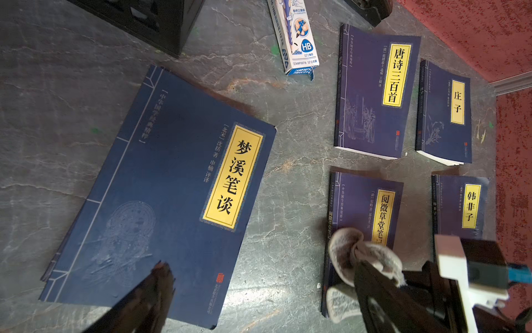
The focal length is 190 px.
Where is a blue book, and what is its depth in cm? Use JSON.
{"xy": [444, 100], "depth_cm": 39.9}
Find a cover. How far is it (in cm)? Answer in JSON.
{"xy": [458, 192], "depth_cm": 40.4}
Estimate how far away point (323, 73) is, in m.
0.280
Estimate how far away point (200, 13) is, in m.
0.207
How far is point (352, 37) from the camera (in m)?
0.296
